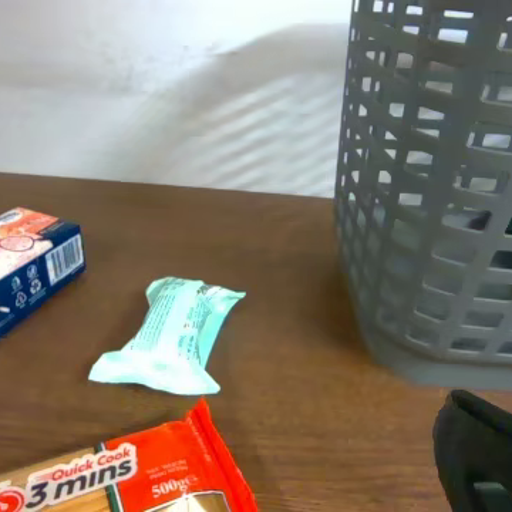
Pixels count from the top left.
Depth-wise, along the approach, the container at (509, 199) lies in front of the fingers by 0.15 m.
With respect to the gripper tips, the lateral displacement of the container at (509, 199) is 0.15 m right.
